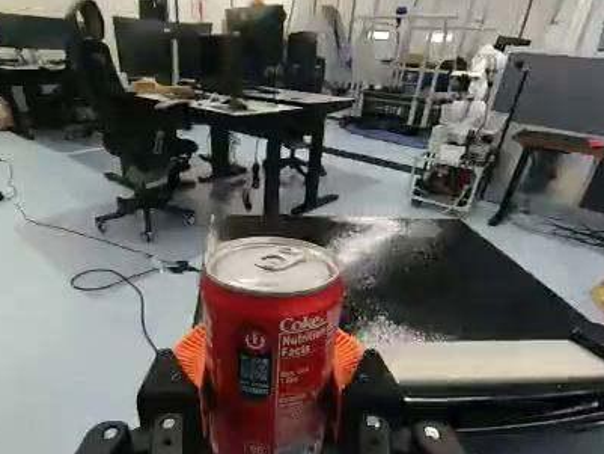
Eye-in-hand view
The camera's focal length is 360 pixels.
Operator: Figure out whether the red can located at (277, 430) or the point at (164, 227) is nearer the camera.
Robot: The red can located at (277, 430).
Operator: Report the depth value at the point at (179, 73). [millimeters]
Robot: About 2738 millimeters.
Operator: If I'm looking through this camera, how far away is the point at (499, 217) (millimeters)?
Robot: About 3054 millimeters.
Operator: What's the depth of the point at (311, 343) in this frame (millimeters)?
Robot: About 139 millimeters.
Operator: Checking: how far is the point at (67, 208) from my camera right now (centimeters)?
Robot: About 246.9 centimeters.
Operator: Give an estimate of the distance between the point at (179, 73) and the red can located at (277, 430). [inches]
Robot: About 117.8 inches.
